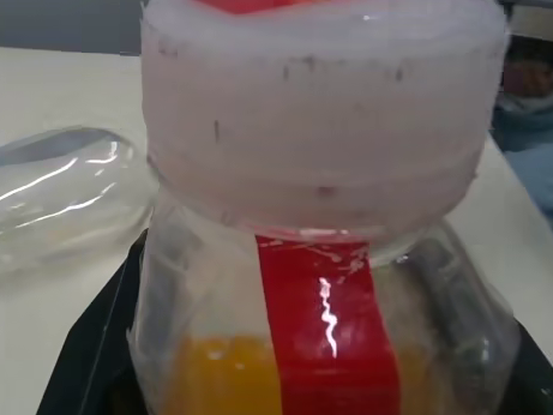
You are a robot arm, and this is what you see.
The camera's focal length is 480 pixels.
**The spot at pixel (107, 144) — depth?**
Roughly 250 millimeters.

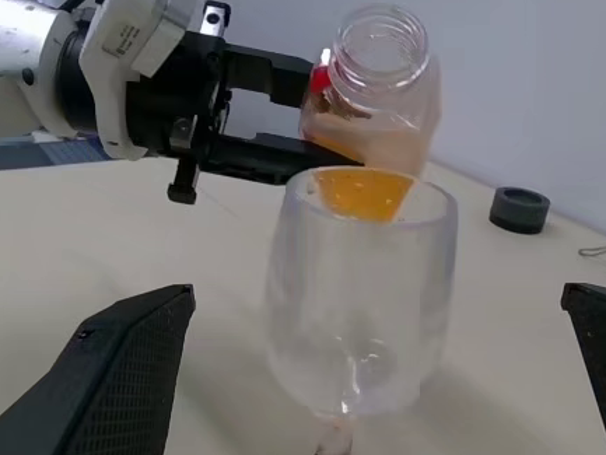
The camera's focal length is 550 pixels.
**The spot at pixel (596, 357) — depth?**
Roughly 89 millimeters.

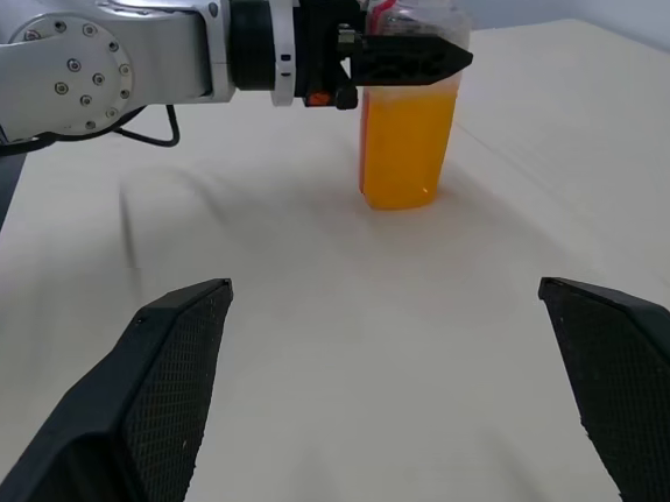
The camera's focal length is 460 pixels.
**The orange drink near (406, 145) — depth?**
Roughly 306 millimeters.

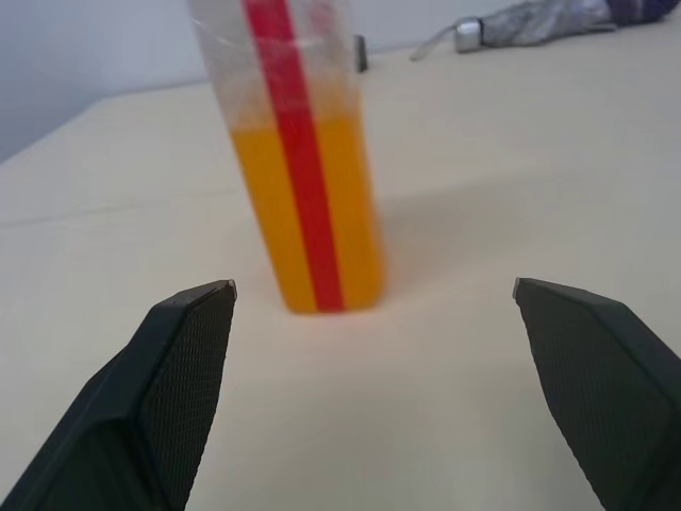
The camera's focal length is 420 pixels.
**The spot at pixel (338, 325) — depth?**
Roughly 168 millimeters.

